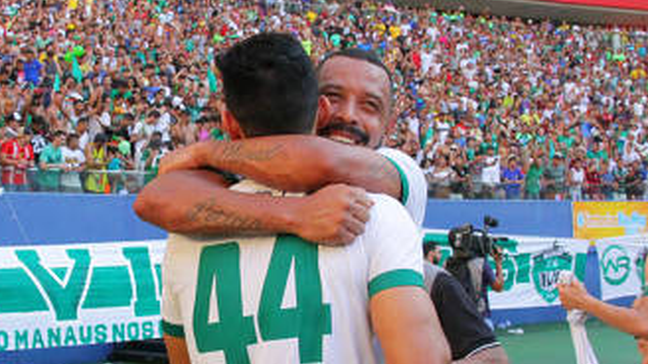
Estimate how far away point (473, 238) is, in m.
5.504
